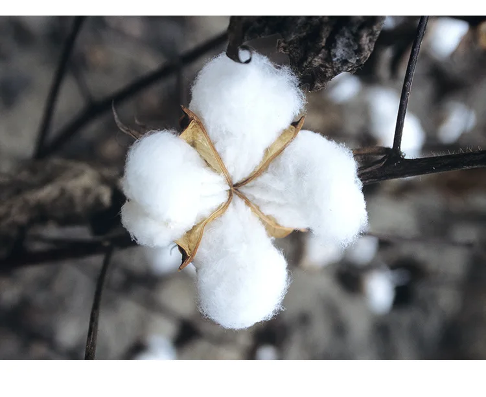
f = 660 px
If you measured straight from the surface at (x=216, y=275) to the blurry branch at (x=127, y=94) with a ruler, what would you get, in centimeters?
roughly 10.9 cm
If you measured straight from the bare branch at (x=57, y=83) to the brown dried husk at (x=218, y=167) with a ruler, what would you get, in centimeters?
roughly 10.4 cm
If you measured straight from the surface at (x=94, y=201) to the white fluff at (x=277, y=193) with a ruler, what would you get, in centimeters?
roughly 8.0 cm
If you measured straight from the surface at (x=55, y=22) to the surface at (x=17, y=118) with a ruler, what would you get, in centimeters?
roughly 5.5 cm
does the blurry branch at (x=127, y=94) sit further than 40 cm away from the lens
nope
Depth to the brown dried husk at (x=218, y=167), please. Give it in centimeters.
roughly 18.1 cm
